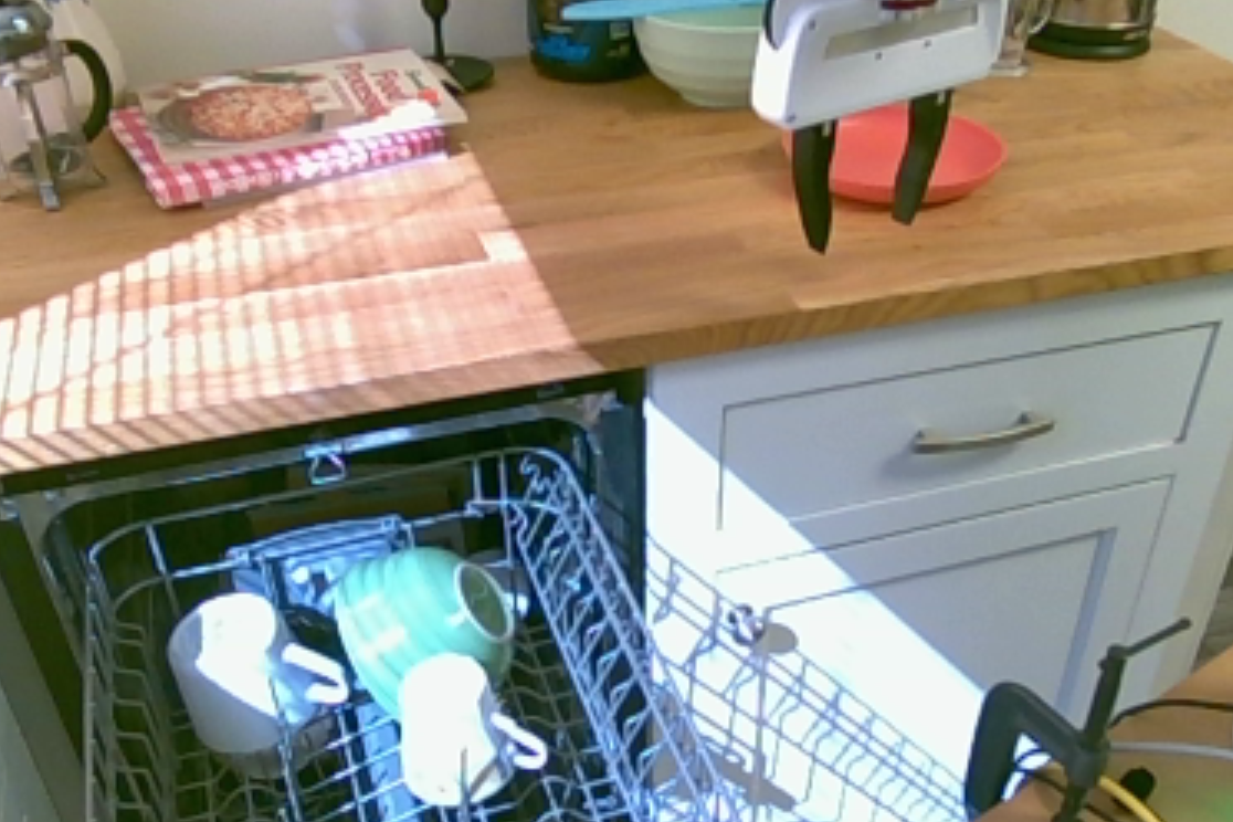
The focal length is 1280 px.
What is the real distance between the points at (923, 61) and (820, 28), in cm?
10.2
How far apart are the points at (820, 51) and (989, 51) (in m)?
0.16
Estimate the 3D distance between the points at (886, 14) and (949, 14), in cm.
6.7
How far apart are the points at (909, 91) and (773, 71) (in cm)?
11.5
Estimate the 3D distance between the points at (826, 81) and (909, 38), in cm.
7.4
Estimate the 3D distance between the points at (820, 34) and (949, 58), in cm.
12.5
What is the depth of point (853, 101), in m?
0.82
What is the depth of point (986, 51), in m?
0.87
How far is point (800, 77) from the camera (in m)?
0.79
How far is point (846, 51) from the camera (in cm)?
80.1
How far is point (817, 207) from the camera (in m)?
0.87
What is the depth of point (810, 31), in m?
0.77
